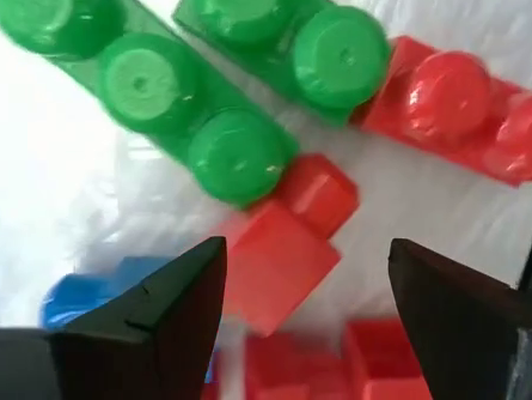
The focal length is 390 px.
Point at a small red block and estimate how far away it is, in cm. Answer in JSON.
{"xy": [317, 191], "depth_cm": 12.0}
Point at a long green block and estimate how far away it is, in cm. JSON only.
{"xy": [69, 16], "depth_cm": 9.7}
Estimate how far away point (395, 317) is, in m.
0.167
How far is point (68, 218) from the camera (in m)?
0.147
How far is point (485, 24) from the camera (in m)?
0.142
